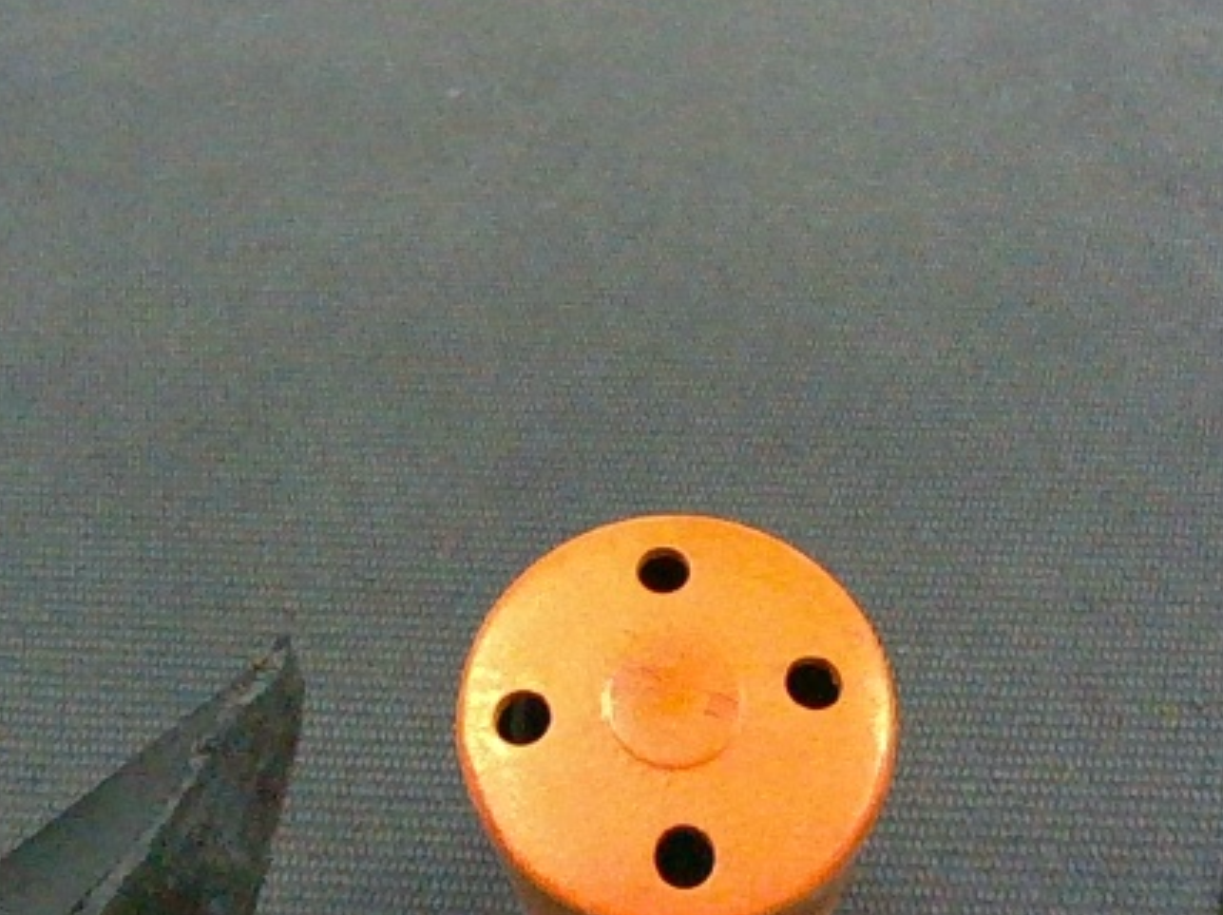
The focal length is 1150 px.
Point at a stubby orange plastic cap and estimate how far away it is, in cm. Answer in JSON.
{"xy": [674, 716], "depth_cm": 11.6}
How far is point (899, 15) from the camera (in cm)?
34.6
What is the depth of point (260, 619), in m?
0.215
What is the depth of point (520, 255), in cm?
27.8
